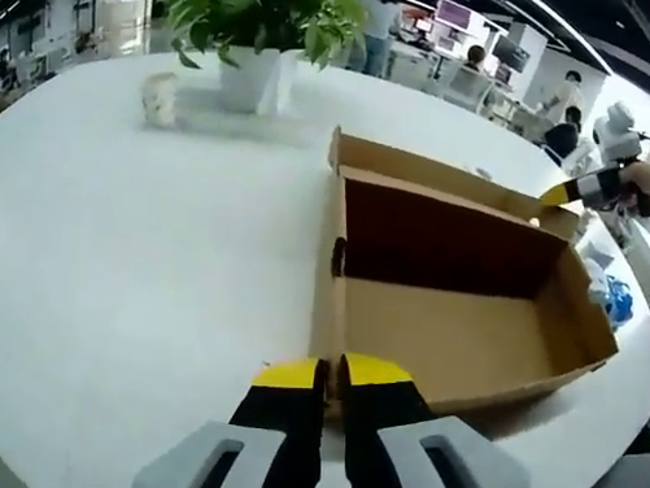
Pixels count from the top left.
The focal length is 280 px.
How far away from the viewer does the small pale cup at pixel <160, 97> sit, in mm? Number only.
338

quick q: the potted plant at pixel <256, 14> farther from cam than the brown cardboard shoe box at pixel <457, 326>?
yep

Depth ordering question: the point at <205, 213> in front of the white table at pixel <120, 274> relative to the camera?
nope

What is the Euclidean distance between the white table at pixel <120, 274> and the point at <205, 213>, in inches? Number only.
4.4

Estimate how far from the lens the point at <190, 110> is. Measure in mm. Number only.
428

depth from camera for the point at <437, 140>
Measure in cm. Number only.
54.8

